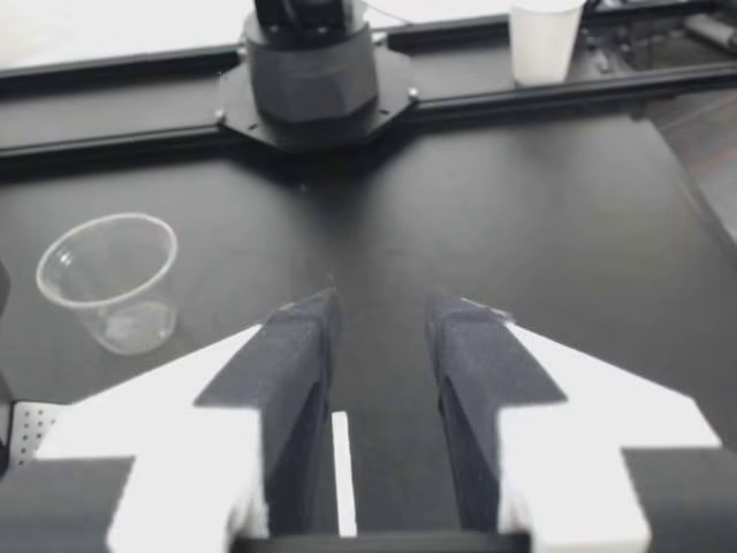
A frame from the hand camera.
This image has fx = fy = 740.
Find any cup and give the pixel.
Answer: (109,283)
